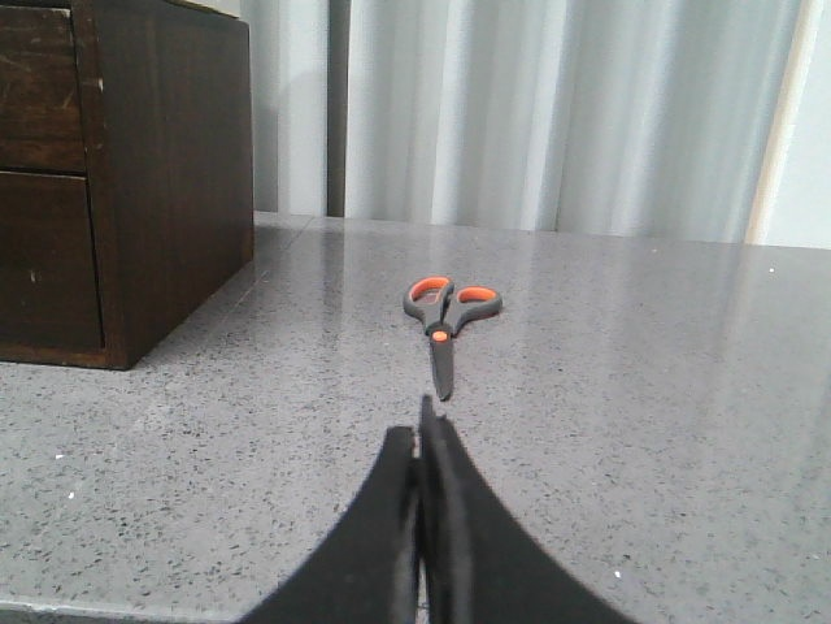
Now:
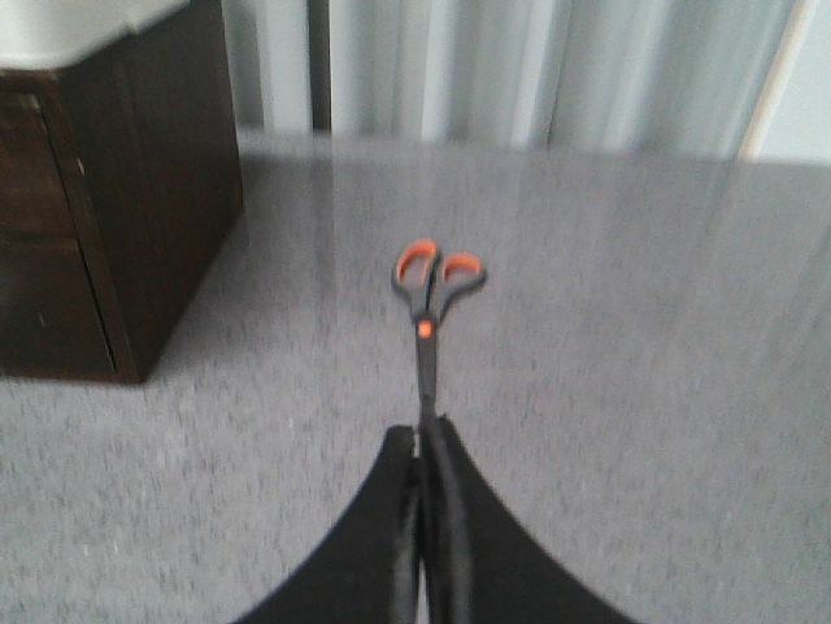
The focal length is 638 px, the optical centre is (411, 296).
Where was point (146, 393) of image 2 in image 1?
[132, 374]
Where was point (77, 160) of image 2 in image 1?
[98, 80]
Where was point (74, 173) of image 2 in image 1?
[93, 91]
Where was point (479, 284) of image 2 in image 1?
[496, 309]
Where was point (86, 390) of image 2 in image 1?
[66, 370]
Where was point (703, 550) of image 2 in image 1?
[784, 521]
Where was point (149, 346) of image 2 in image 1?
[142, 328]
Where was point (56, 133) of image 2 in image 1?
[81, 49]
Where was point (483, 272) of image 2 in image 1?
[499, 300]
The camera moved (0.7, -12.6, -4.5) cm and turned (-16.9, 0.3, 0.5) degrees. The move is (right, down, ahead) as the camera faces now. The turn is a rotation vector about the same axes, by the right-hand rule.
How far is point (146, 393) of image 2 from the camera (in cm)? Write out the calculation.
Same point in image 1: (132, 374)
Lens distortion: small
With the camera's turn undone = (132, 374) rotated by (16.9, -0.3, -0.5) degrees = (126, 187)
Parallax in y = 187 − 393 = -206 px
Pixels from centre = 187 − 296 = -109 px
Depth = (focal length × move down − pixels from centre × move ahead) ÷ parallax = (638 × (-12.6) − (-109) × (-4.5)) ÷ (-206) = (-8038.8 − 490.5) ÷ (-206) = -8529.3 ÷ (-206) = 41.4 cm
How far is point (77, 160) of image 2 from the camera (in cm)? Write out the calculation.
Same point in image 1: (98, 80)
Lens distortion: small
With the camera's turn undone = (98, 80) rotated by (16.9, -0.3, -0.5) degrees = (39, -158)
Parallax in y = -158 − 160 = -318 px
Pixels from centre = -158 − 296 = -454 px
Depth = (focal length × move down − pixels from centre × move ahead) ÷ parallax = (638 × (-12.6) − (-454) × (-4.5)) ÷ (-318) = (-8038.8 − 2043) ÷ (-318) = -10081.8 ÷ (-318) = 31.7 cm
